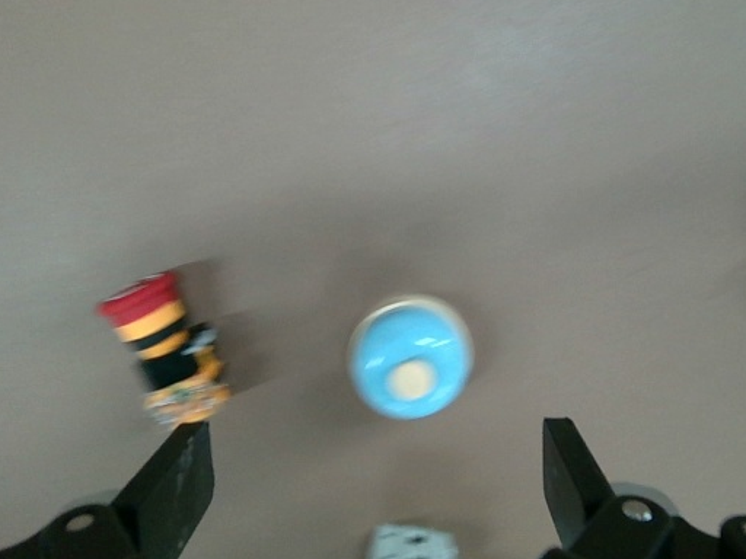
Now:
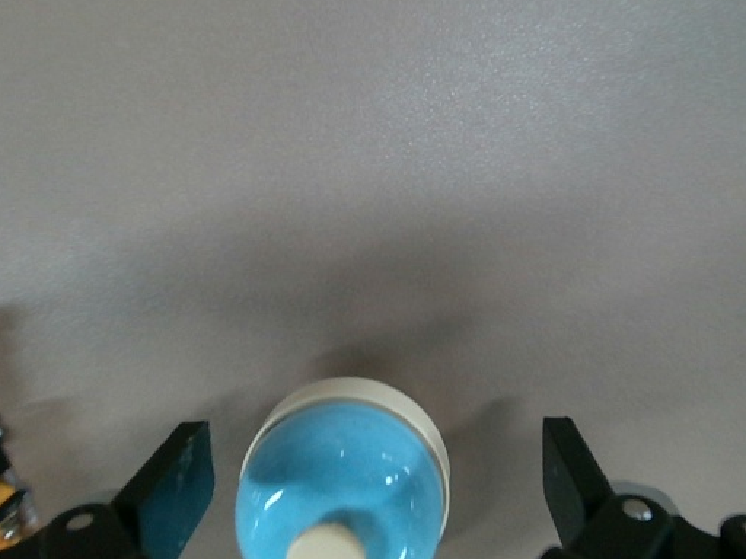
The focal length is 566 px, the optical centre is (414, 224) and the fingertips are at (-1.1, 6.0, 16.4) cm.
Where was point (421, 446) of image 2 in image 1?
[452, 328]
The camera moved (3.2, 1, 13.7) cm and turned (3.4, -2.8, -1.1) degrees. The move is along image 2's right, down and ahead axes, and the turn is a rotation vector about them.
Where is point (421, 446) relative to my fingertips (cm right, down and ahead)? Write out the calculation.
Same point in image 1: (452, 328)
Lens distortion: small
Corrected for the turn = (452, 328) rotated by (-3.4, 2.8, 1.1) degrees = (478, 365)
Disparity in y = 365 - 446 = -81 px
Pixels from centre = 365 - 224 = 141 px
Depth = (focal length * move down - pixels from centre * move ahead) / disparity = (566 * 1 - 141 * 13.7) / (-81) = (566 - 1931.7) / (-81) = -1365.7 / (-81) = 16.9 cm
Right of the camera = (x - centre x) * depth / focal length = (421 - 414) * 16.9 / 566 = 0.2 cm
Down from the camera = (y - centre y) * depth / focal length = (446 - 224) * 16.9 / 566 = 6.6 cm
Offset = (right, down, depth) - fingertips = (0.2, 6.6, 16.9) - (-1.1, 6.0, 16.4) = (1.3, 0.6, 0.5) cm
Would closing now pinch that exact spot? yes
